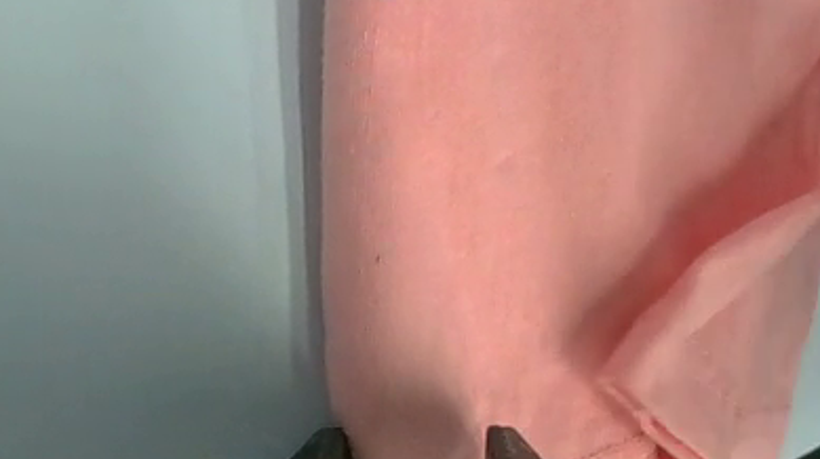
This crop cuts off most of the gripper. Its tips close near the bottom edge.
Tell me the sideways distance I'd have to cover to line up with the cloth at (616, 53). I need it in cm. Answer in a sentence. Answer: Taken left-right from the claw, the cloth at (616, 53) is located 4.0 centimeters to the right.
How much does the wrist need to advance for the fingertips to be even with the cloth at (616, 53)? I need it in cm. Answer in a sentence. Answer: Only counting the approach direction, the cloth at (616, 53) is forward of the fingertip plane by 6.5 centimeters.
